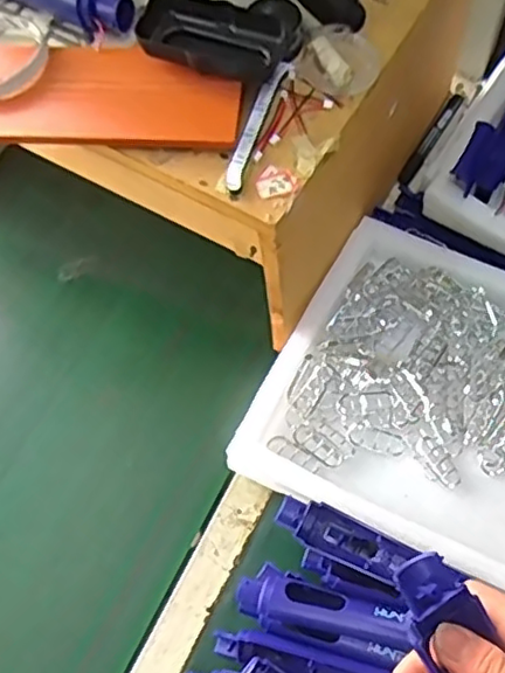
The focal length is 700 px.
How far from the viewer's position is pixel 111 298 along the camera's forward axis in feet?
2.486

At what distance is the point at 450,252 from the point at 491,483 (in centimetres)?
23.5

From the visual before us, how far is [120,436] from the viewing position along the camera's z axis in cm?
68.7

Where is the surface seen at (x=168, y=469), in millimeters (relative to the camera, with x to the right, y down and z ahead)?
(-80, 129, 670)

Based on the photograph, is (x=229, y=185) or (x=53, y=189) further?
(x=53, y=189)

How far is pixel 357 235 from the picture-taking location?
0.719 meters

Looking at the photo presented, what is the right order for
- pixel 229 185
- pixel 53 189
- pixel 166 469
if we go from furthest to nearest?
1. pixel 53 189
2. pixel 166 469
3. pixel 229 185

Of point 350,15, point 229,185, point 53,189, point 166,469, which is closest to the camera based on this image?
point 229,185

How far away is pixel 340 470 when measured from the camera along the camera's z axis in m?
0.611

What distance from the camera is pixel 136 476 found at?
67.0 cm

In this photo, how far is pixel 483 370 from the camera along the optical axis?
639 millimetres

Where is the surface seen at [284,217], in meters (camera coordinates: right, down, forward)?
(0.025, -0.083, 0.535)

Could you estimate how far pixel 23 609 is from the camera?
626mm

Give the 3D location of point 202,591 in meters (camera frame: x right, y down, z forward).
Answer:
(-0.045, 0.227, 0.597)

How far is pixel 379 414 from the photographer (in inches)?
24.76

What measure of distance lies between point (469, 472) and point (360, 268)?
231 millimetres

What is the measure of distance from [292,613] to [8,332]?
0.417 m

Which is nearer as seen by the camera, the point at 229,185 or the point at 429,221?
the point at 229,185

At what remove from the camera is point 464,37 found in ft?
2.691

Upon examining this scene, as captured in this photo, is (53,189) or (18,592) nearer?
(18,592)

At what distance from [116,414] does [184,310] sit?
0.421 ft

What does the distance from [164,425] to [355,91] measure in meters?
0.339

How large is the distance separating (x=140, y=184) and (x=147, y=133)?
0.128 ft
